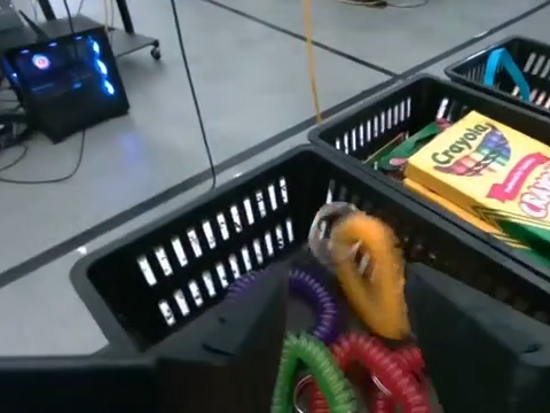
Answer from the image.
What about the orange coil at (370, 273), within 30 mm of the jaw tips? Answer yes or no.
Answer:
No.
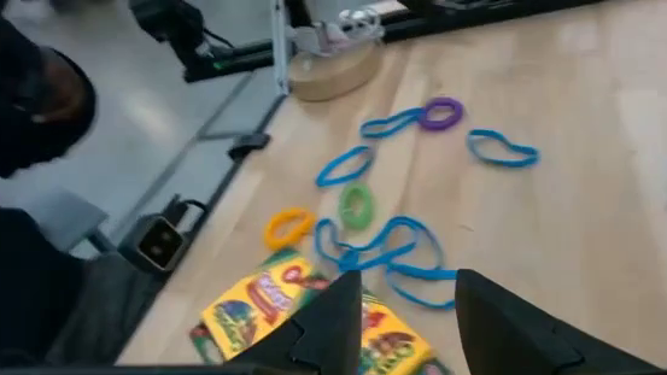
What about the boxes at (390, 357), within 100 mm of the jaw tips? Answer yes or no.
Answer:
No.
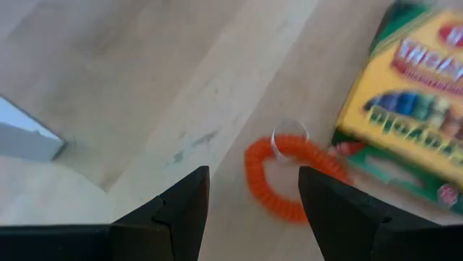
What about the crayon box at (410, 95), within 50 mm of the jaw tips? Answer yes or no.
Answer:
No.
